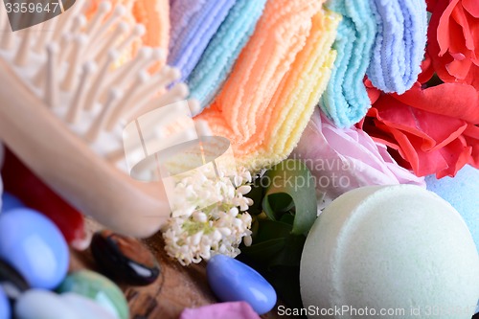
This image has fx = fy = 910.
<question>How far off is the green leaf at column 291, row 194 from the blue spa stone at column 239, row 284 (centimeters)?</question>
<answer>4.9 centimeters</answer>
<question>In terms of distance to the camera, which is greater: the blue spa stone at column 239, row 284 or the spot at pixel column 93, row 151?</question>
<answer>the blue spa stone at column 239, row 284</answer>
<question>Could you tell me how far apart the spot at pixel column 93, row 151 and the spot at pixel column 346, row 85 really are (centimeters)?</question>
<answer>12.7 centimeters</answer>
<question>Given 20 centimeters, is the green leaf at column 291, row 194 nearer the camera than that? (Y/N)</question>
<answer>N</answer>
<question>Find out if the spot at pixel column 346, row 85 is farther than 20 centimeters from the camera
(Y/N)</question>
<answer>Y</answer>
